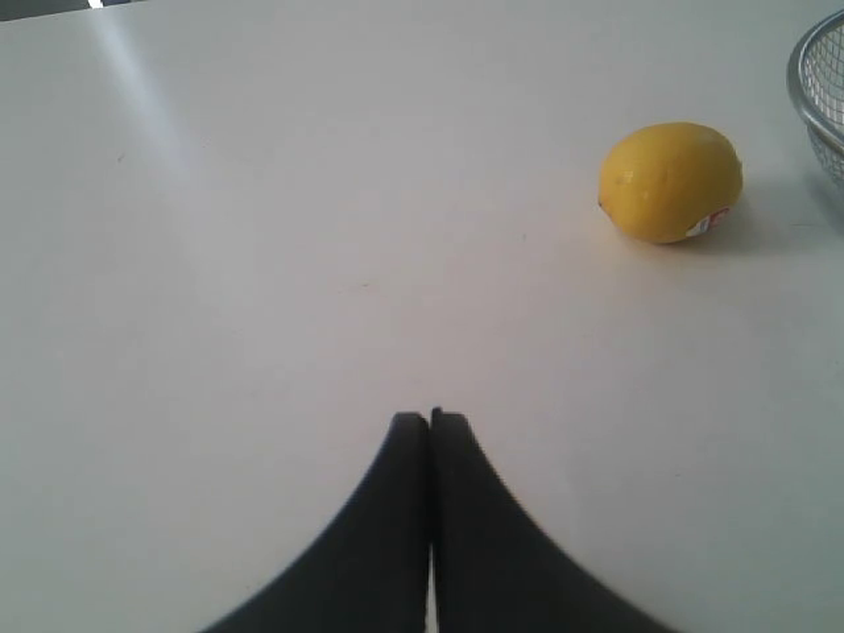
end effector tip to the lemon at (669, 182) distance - 20.9 cm.
